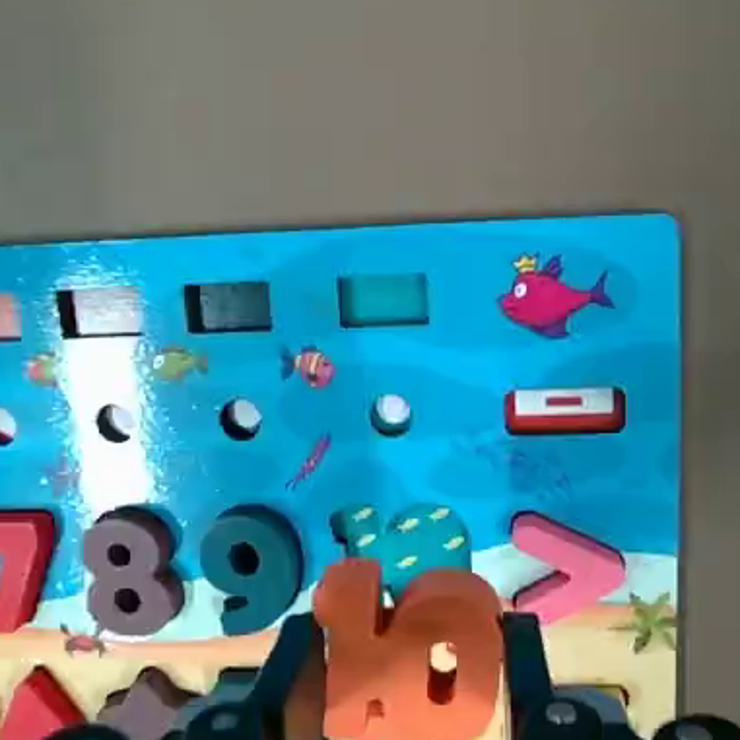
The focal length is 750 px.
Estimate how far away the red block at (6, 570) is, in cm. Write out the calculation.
Actual size ≈ 3.8 cm
Edge pixels: (6, 511), (6, 630)
Size in pixels = 630 - 511 = 119 px
Distance from the camera = focal length * actual size / size in pixels = 750 * 3.8 / 119 = 23.9 cm
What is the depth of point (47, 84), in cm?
20.7
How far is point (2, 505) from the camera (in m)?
0.230
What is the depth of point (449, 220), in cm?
20.6
